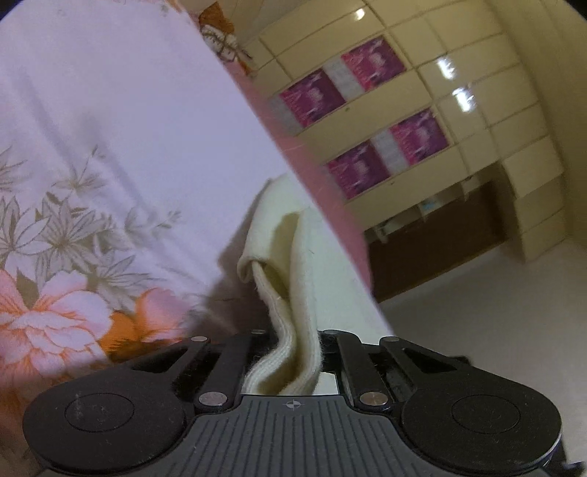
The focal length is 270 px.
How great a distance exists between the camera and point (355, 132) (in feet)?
6.595

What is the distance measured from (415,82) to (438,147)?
56.8cm

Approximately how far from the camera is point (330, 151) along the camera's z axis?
2.129 m

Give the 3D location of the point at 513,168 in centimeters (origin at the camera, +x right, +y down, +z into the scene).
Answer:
(194.2, -76.6, 175.0)

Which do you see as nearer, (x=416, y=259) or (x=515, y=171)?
(x=515, y=171)

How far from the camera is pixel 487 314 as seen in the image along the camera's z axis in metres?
2.162

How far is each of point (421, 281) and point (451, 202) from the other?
40.62 inches

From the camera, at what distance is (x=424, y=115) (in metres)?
1.805

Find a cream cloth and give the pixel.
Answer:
[289,278]

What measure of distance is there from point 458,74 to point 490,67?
0.357m

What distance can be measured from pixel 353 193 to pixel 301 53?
4.154 feet

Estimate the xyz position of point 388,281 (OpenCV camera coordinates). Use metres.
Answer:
(1.141, 0.294, 3.111)

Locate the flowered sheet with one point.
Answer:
[91, 176]

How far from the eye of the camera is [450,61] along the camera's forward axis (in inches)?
59.24

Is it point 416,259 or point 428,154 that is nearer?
point 428,154

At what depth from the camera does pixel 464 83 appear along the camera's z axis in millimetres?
1567

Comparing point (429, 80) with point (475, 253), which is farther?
point (475, 253)

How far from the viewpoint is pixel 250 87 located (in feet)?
4.777

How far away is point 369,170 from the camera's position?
2143 mm
